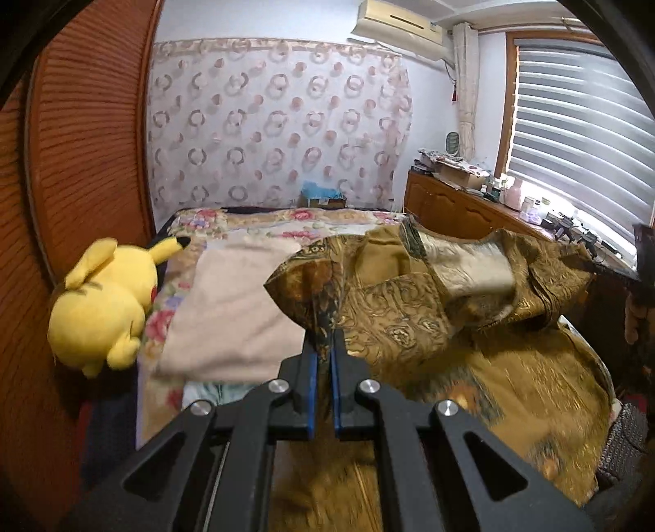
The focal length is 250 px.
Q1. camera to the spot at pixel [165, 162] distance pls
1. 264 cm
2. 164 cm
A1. 2

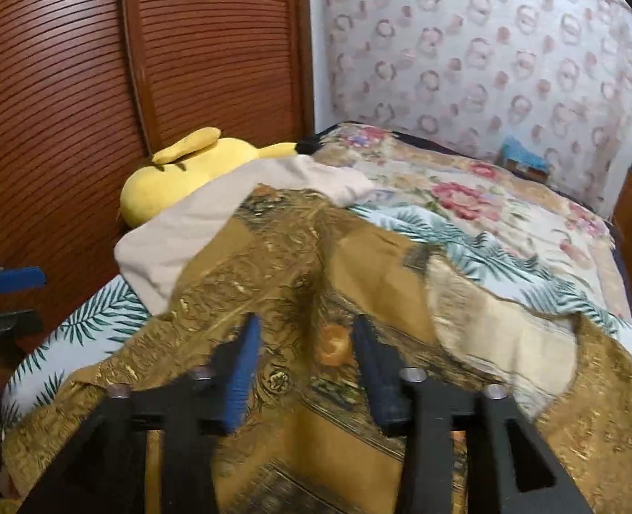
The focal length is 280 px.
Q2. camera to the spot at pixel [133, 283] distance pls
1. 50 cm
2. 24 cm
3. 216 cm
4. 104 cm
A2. 2

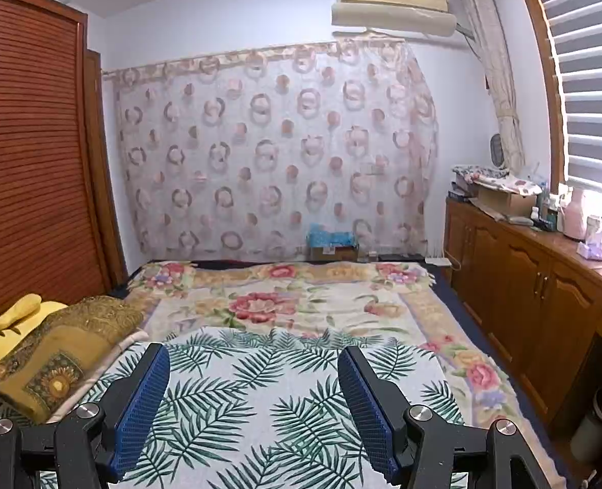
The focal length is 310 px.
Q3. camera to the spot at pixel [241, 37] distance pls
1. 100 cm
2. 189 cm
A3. 2

